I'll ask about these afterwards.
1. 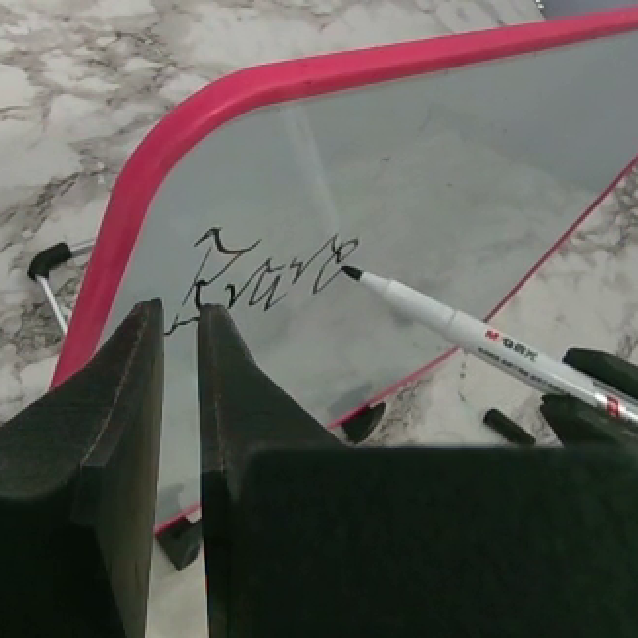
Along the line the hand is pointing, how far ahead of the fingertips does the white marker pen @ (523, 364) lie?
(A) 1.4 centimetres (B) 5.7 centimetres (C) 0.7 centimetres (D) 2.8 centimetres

D

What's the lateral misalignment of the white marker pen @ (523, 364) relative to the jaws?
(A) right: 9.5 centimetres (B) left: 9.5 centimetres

A

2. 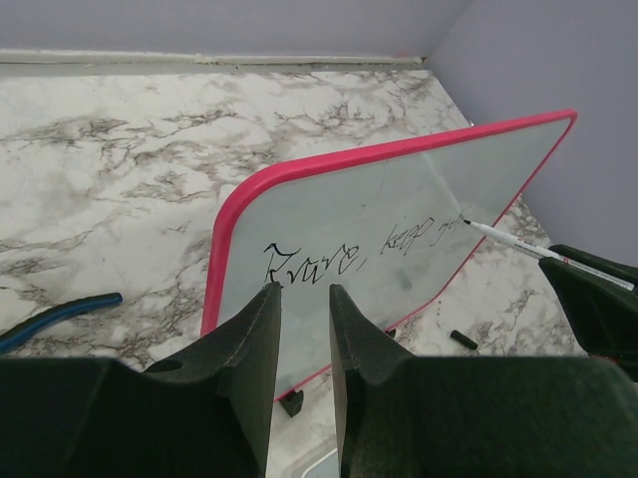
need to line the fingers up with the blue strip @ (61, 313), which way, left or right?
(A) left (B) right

A

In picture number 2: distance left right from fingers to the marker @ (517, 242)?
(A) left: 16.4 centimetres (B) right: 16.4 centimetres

B

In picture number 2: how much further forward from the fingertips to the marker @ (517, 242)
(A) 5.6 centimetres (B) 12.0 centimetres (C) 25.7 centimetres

B

